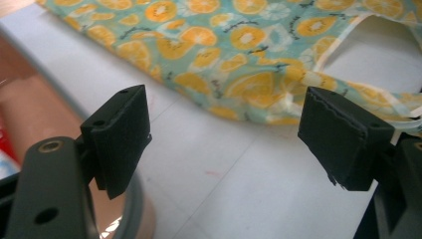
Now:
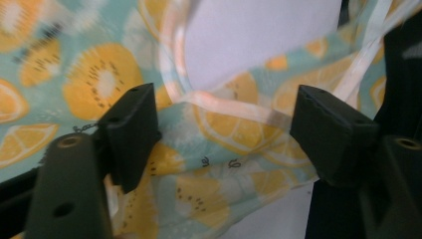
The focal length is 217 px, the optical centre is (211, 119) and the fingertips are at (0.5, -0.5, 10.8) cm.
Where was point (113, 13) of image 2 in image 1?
[294, 48]
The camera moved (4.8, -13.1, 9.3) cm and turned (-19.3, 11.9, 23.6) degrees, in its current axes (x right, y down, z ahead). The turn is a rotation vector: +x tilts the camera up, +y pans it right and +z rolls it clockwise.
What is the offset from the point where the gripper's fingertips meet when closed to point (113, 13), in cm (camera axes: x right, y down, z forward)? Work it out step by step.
Same point in image 1: (294, 48)
Lens distortion: small
Corrected for the turn = (294, 48) rotated by (19.3, -11.9, -23.6) degrees = (201, -64)
Parallax in x = 201 - 113 = 88 px
Pixels from centre = 201 - 211 = -10 px
Depth = (focal length × move right - pixels from centre × move ahead) / parallax = (217 × 4.8 - (-10) × 9.3) / 88 = (1041.6 - (-93)) / 88 = 1134.6 / 88 = 12.9 cm
Right of the camera = (x - centre x) × depth / focal length = (113 - 211) × 12.9 / 217 = -5.8 cm
Down from the camera = (y - centre y) × depth / focal length = (13 - 119) × 12.9 / 217 = -6.3 cm
Offset = (right, down, depth) - fingertips = (-5.8, -6.3, 12.9) - (0.5, -0.5, 10.8) = (-6.3, -5.8, 2.1) cm
Between the fingers? no
